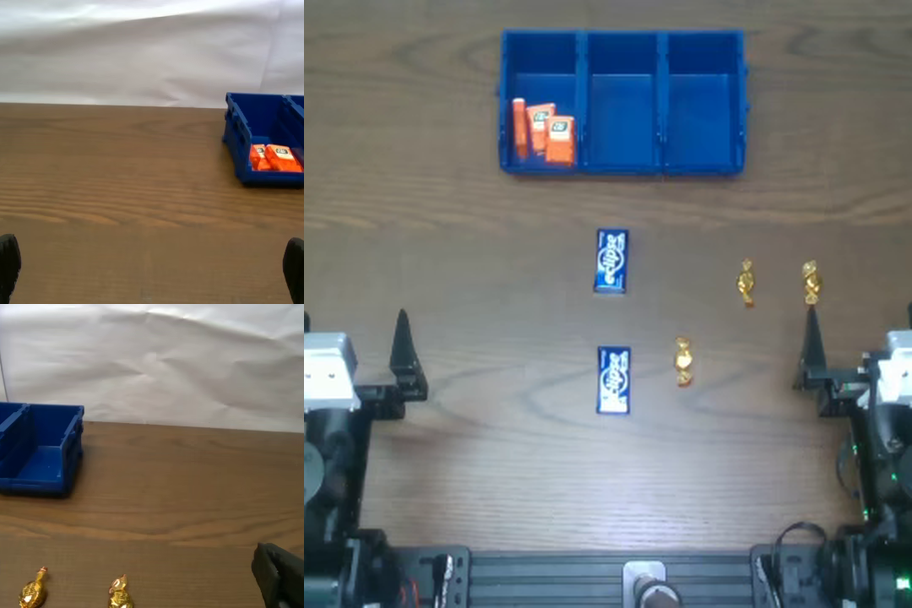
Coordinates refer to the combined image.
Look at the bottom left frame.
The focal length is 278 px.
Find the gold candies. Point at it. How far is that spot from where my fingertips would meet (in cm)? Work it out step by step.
Where the fingertips would meet: pixel (128, 543), depth ≈ 9.9 cm
Gold candies: pixel (34, 589), depth ≈ 25.0 cm
Ahead = object depth − fingertip depth = 25.0 − 9.9 = 15.1 cm
Right of the fingertips ≈ -8.4 cm
Down from the fingertips ≈ 8.9 cm
Total distance = √(ahead² + right² + down²) = √(15.1² + (-8.4)² + 8.9²) = 19.4 cm
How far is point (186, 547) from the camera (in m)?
0.319
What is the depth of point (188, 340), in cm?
52.7
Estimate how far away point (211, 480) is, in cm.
44.2
